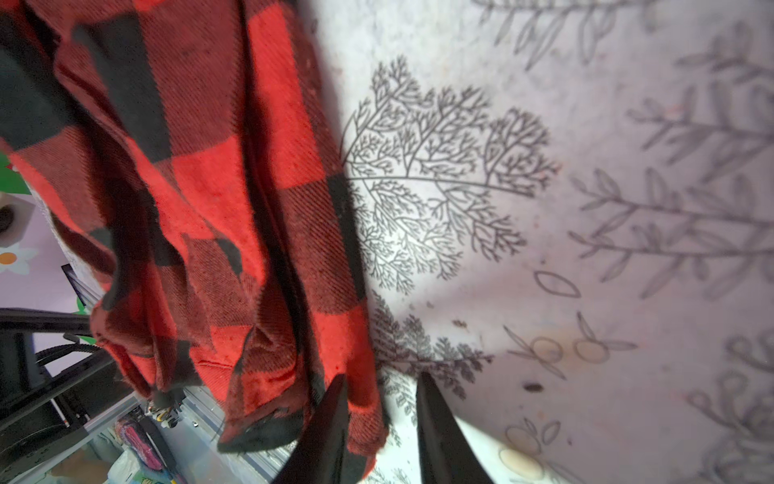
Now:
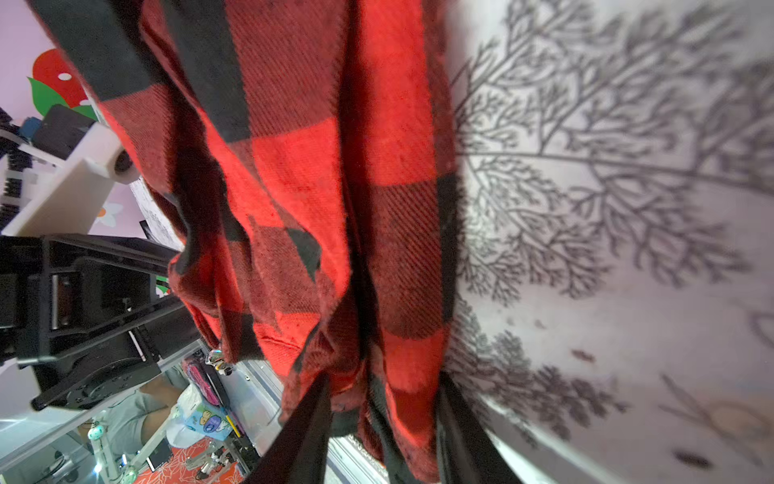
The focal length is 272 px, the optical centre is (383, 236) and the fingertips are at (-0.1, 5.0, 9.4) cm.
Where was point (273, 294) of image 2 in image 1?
[208, 308]
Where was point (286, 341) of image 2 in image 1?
[221, 362]
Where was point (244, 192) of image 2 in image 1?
[176, 210]
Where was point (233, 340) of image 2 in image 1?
[168, 367]
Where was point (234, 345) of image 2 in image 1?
[169, 372]
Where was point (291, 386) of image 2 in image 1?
[235, 392]
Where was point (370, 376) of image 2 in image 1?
[310, 374]
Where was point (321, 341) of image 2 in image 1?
[258, 336]
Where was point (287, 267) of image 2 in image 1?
[220, 278]
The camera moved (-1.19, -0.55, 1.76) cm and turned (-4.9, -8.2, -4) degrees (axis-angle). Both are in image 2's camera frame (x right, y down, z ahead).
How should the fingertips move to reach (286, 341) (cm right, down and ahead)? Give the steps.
In image 1: (221, 362)
Lens distortion: small
Without the rotation = (221, 362) rotated by (4.9, 8.2, 4) degrees = (267, 318)
Shift in y = 318 − 341 = -23 px
Pixels from centre = 318 − 236 = 82 px
Depth = (focal length × move down − pixels from centre × move ahead) / shift = (272 × (-0.55) − 82 × 1.76) / (-23) = (-149.6 − 144.32) / (-23) = -293.92 / (-23) = 12.8 cm
Right of the camera ≈ -4.6 cm
Down from the camera ≈ 4.7 cm
Offset = (right, down, depth) − fingertips = (-4.6, 4.7, 12.8) − (-0.1, 5.0, 9.4) = (-4.5, -0.3, 3.4) cm
Between the fingers? no
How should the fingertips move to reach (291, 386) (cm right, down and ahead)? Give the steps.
In image 1: (235, 392)
Lens distortion: small
Without the rotation = (235, 392) rotated by (4.9, 8.2, 4) degrees = (278, 346)
Shift in y = 346 − 386 = -40 px
Pixels from centre = 346 − 236 = 110 px
Depth = (focal length × move down − pixels from centre × move ahead) / shift = (272 × (-0.55) − 110 × 1.76) / (-40) = (-149.6 − 193.6) / (-40) = -343.2 / (-40) = 8.6 cm
Right of the camera ≈ -2.9 cm
Down from the camera ≈ 4.5 cm
Offset = (right, down, depth) − fingertips = (-2.9, 4.5, 8.6) − (-0.1, 5.0, 9.4) = (-2.8, -0.5, -0.8) cm
Between the fingers? maybe
